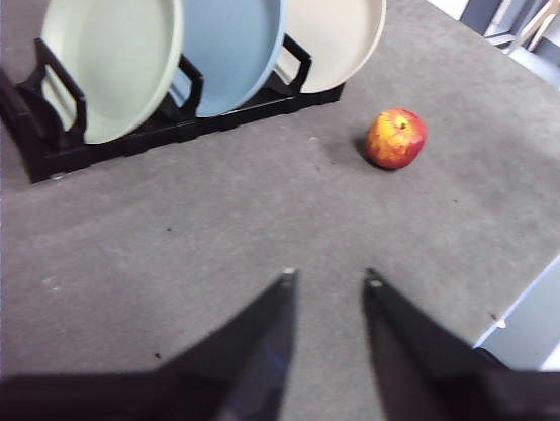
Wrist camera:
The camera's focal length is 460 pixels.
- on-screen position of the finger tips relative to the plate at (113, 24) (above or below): below
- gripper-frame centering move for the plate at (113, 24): left 0.22 m, then up 0.07 m
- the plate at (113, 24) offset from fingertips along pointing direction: 0.38 m
